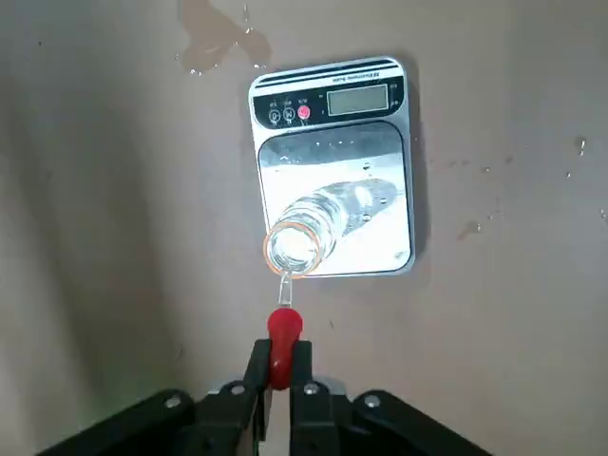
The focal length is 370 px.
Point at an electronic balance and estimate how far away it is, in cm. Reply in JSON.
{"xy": [332, 99], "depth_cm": 33.7}
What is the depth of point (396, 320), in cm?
40.3
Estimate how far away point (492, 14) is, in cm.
31.2
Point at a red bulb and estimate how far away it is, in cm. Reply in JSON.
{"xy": [282, 332], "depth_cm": 15.4}
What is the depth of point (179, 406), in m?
0.102
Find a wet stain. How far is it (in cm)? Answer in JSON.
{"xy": [214, 43], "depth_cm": 36.5}
